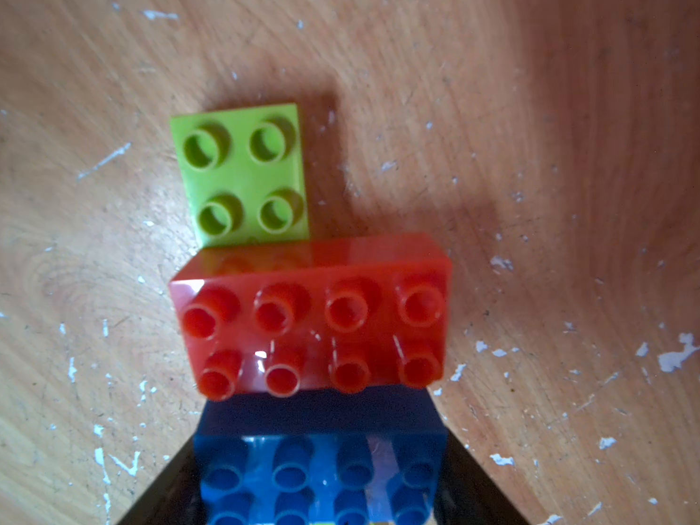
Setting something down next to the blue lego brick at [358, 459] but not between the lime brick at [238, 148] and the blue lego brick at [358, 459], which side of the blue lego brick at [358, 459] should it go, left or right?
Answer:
right
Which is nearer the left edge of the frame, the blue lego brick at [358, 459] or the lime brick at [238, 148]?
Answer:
the lime brick
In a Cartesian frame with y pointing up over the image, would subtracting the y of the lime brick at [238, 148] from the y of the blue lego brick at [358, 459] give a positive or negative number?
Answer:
negative
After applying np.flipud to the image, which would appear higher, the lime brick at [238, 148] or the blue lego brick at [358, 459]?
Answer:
the blue lego brick
